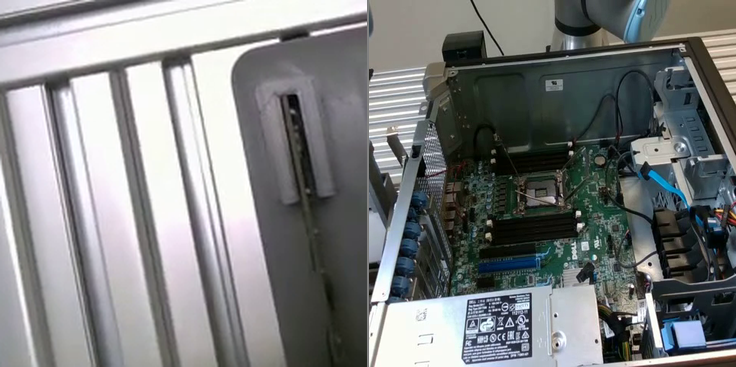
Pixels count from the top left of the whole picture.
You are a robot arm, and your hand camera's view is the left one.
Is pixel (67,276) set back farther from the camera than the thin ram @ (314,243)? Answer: yes
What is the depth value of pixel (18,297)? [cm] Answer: Pixel (18,297) sits about 22.3 cm away.
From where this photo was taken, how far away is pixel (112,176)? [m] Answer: Looks like 0.219 m.
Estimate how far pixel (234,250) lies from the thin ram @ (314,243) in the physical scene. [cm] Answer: Roughly 3.5 cm.
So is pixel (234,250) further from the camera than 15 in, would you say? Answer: no
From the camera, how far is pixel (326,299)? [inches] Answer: 7.7 in.
